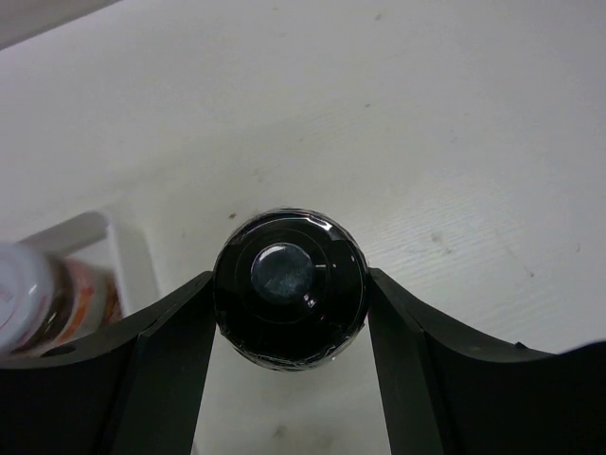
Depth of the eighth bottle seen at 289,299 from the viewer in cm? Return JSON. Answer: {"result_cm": 12.1}
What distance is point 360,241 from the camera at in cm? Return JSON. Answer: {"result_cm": 27.6}
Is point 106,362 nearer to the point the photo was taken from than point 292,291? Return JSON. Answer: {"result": true}
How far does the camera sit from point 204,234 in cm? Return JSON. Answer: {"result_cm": 29.3}
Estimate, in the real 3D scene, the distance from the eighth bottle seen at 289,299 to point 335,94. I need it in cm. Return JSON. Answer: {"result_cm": 23.8}
